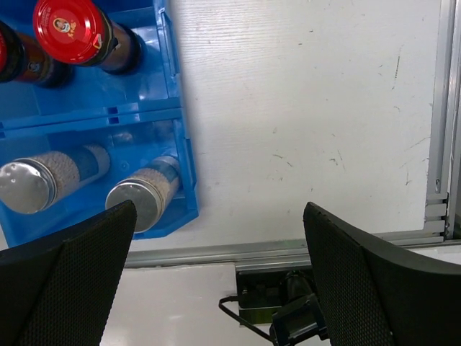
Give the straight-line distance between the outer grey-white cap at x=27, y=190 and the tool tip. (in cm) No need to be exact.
25 centimetres

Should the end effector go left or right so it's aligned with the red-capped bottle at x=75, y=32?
Left

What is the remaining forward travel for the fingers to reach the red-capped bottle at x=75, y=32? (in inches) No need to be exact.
7 inches

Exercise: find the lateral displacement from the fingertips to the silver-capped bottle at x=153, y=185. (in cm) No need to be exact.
Left by 8 centimetres

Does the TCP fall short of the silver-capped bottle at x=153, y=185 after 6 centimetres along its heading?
Yes

